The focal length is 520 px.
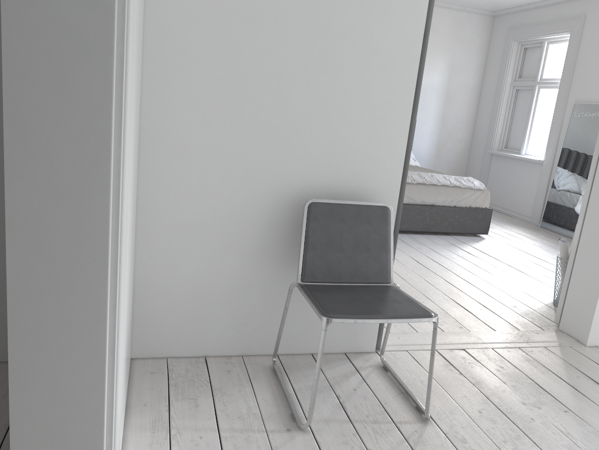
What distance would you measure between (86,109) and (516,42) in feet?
24.4

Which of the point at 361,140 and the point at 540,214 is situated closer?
the point at 361,140

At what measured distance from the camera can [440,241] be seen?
5225mm

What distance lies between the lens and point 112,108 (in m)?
1.11

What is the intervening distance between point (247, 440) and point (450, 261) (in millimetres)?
3074

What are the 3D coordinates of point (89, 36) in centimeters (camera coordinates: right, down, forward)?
(-43, -38, 107)

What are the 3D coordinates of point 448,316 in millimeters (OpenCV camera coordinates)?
(932, 584, 3247)

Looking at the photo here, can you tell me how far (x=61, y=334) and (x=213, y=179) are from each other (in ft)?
3.73

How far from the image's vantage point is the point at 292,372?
2371mm

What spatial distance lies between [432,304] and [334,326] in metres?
1.12

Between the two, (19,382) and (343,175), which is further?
(343,175)

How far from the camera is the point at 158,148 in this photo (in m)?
2.15

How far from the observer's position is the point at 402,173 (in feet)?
8.28

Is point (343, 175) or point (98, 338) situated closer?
point (98, 338)

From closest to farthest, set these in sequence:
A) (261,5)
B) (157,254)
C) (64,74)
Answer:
(64,74) < (261,5) < (157,254)

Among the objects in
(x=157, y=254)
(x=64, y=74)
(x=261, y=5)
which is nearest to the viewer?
(x=64, y=74)

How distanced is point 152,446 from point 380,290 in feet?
3.54

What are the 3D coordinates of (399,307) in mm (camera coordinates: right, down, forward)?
(396, 331, 2047)

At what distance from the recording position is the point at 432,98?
7.78 meters

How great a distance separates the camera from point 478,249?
503 cm

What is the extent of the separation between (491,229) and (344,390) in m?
4.38

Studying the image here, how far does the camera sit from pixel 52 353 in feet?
3.97

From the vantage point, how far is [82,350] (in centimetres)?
123
